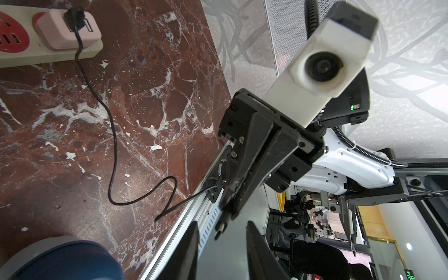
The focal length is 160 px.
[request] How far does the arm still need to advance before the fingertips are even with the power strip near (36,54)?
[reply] 13.4 cm
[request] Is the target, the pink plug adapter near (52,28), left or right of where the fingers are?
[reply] left
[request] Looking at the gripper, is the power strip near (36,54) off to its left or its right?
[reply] left
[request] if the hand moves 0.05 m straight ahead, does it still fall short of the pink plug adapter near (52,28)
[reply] yep
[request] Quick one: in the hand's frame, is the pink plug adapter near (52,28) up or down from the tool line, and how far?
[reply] up: 11.0 cm
